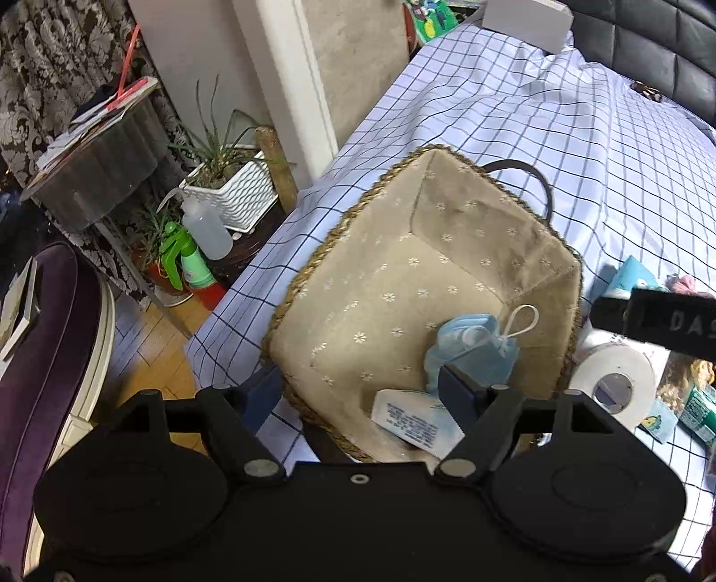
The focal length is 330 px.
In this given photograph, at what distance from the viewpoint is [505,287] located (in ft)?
1.03

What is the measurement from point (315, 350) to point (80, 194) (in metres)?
0.55

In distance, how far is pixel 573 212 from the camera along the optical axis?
1.111ft

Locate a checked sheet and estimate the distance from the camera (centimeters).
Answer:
(559, 134), 39.7 centimeters

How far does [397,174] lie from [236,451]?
0.22 meters

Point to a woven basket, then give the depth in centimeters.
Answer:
(339,233), 20.6 centimeters

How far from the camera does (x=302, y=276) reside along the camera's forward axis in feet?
0.62

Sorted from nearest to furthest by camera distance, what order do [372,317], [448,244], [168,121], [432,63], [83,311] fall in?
[372,317], [448,244], [83,311], [432,63], [168,121]

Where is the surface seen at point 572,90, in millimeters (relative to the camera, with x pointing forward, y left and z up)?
(458, -402, 384)

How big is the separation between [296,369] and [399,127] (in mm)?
434

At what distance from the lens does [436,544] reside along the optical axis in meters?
0.04

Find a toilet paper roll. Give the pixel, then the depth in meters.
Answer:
[613, 384], 0.230 meters

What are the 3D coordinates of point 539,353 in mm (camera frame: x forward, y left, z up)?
(240, -143, -48)

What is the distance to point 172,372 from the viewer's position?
2.544ft

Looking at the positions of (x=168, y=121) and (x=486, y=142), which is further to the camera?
(x=168, y=121)

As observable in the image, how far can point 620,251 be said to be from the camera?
337 mm

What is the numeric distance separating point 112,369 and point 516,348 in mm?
1062

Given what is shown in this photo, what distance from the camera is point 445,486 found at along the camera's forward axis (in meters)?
0.06

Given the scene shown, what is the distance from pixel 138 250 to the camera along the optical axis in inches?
30.47

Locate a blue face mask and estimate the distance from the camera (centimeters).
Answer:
(470, 353), 24.1 centimeters

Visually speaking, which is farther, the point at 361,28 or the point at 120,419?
the point at 361,28

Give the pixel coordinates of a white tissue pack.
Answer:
(415, 423)
